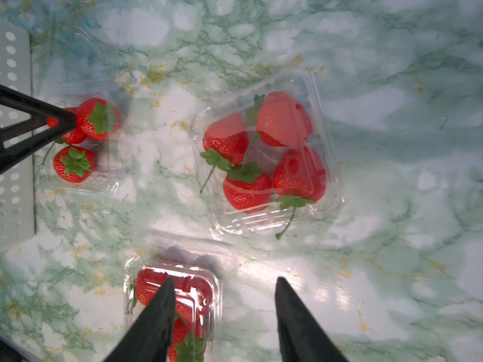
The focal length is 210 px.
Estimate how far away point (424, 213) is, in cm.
15.6
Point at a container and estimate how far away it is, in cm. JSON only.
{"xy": [267, 122], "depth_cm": 15.3}
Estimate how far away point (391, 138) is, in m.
0.160
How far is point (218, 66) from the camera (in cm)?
19.6
